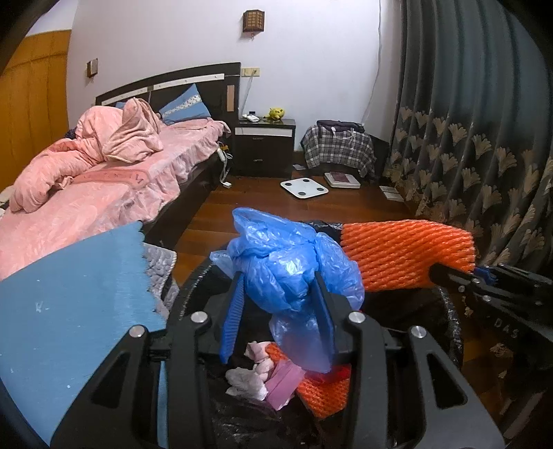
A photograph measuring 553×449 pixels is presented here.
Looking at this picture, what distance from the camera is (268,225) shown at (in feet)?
0.42

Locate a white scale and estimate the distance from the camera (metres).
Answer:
(304, 188), 1.606 metres

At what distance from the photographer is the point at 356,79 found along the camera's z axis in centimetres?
152.6

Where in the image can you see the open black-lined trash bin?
(449, 332)

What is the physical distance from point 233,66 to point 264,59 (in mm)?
293

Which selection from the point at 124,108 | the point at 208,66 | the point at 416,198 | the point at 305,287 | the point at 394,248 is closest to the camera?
the point at 305,287

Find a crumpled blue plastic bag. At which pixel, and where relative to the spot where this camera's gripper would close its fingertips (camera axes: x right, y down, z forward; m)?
(290, 263), offset (0.007, -0.015, -0.018)

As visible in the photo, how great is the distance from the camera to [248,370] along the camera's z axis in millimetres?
233

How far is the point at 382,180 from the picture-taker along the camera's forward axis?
182.9 centimetres

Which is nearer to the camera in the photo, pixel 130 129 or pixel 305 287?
pixel 305 287

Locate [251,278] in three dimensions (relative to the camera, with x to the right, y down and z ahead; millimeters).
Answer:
(-14, 27, 110)

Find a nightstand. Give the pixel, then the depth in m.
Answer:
(264, 145), 1.609 m

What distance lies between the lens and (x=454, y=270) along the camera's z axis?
0.389 feet

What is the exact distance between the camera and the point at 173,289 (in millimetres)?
496

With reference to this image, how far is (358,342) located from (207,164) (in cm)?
141.6

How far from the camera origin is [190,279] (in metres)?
0.23

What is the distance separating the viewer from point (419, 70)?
3.179 feet

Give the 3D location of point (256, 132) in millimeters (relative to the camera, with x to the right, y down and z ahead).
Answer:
(-168, -746, 1559)

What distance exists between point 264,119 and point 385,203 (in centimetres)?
121.6

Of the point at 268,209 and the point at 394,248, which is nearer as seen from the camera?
the point at 394,248

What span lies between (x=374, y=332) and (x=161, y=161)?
1.06m
